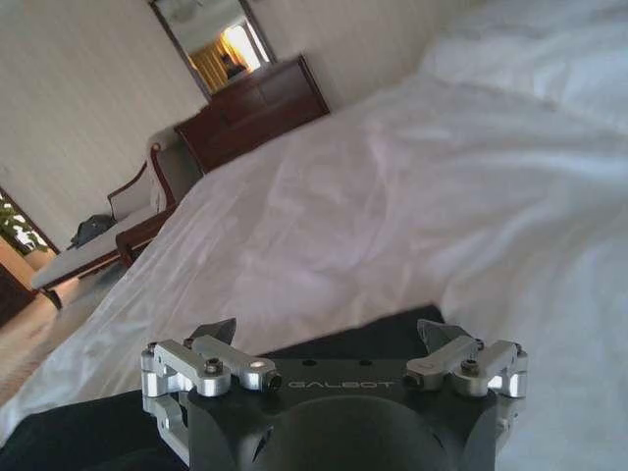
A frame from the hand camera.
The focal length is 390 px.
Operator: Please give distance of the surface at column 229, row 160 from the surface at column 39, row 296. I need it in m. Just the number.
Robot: 3.07
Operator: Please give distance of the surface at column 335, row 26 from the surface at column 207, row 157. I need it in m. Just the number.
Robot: 1.50
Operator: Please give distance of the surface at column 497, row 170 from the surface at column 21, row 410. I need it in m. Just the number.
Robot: 0.80
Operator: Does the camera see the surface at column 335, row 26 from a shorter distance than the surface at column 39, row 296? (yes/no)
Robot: Yes.
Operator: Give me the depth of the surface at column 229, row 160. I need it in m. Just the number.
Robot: 3.16
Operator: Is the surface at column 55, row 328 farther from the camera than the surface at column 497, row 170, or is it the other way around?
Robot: surface at column 55, row 328
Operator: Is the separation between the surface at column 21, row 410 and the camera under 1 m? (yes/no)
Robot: Yes.
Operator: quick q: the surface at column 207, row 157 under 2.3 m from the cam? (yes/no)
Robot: No.
